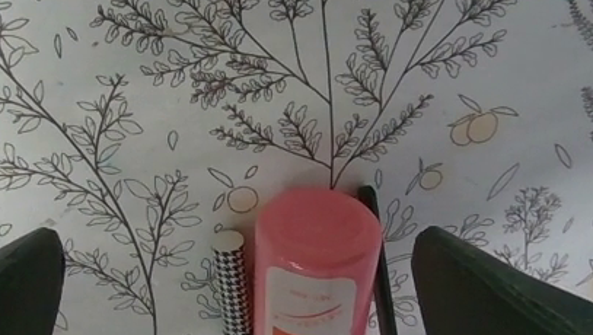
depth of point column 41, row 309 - 128 mm.
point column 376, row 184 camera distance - 184 mm.
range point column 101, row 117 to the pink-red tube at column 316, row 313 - 74 mm.
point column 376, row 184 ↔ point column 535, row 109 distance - 48 mm.
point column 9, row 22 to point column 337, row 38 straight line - 78 mm.
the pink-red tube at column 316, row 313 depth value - 161 mm.
